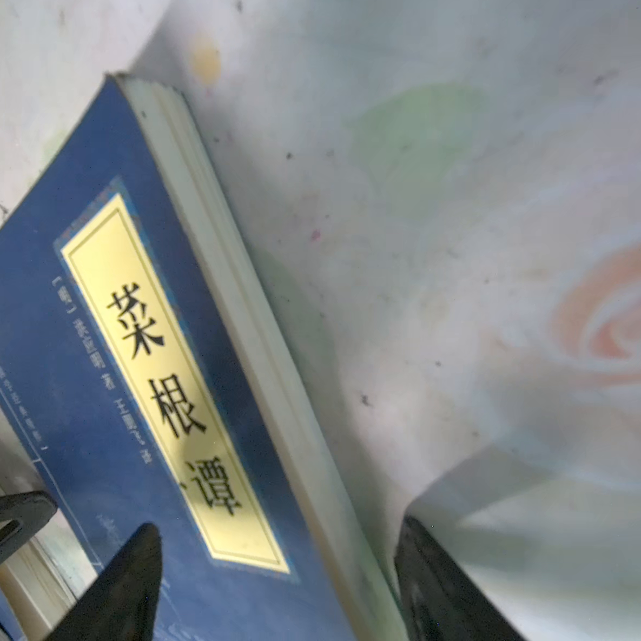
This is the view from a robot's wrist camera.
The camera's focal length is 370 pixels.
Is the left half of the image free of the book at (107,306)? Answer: no
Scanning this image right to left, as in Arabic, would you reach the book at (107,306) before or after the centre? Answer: after
